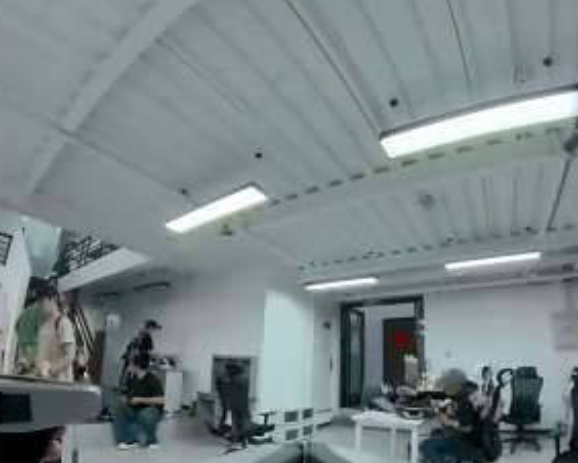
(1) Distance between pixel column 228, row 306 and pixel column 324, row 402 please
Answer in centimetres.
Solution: about 235.6cm
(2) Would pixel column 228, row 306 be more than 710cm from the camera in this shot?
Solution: nope
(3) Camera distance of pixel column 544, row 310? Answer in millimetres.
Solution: about 3859mm
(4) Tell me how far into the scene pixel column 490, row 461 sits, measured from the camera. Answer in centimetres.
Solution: about 182.3cm
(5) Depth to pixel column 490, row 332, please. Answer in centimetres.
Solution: about 414.2cm
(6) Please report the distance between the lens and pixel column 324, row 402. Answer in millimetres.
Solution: about 4750mm
